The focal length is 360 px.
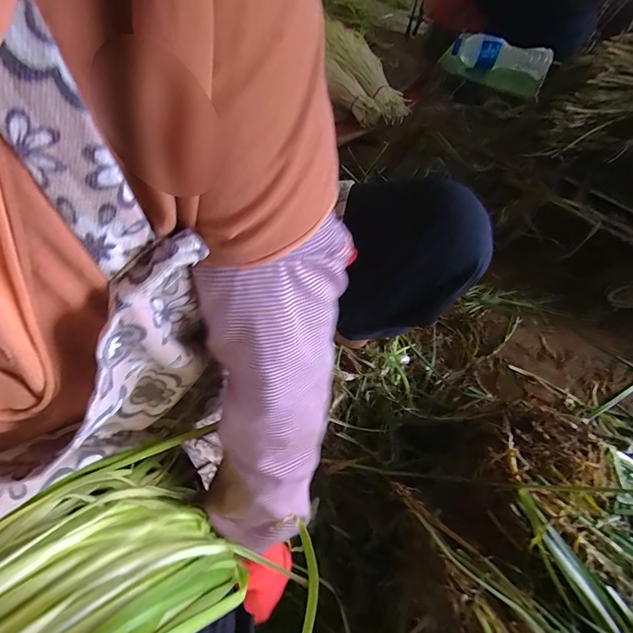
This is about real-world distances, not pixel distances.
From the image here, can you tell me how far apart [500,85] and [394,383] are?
27.24 inches

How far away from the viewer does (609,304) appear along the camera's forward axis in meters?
0.834

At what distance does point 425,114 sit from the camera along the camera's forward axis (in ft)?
3.912

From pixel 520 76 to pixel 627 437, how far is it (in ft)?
2.571

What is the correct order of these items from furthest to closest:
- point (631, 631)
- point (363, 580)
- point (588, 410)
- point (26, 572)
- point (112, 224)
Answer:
point (588, 410) > point (363, 580) > point (631, 631) > point (26, 572) > point (112, 224)

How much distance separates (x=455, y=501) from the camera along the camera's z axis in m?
0.445

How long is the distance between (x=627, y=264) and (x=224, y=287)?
0.935 metres

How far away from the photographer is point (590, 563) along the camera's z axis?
37.9 centimetres

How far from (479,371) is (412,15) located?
154.4 cm

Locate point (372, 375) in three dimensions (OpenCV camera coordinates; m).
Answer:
(0.102, 0.108, 0.652)

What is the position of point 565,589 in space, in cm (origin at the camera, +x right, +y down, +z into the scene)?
(25.1, 27.4, 35.9)

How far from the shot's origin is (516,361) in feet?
2.539

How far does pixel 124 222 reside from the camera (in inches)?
5.00

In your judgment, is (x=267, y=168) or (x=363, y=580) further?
(x=363, y=580)

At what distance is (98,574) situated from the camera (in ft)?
0.648

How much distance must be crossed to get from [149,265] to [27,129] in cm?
5.4

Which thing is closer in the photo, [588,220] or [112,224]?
[112,224]

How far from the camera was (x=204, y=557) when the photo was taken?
0.236m

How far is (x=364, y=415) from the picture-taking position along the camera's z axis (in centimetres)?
60.6

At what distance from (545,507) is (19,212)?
529mm

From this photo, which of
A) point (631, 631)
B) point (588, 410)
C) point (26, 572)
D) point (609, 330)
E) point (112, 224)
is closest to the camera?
point (112, 224)

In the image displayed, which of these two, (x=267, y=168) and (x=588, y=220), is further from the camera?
(x=588, y=220)

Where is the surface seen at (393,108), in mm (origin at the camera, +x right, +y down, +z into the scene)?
(253, -681, 1151)
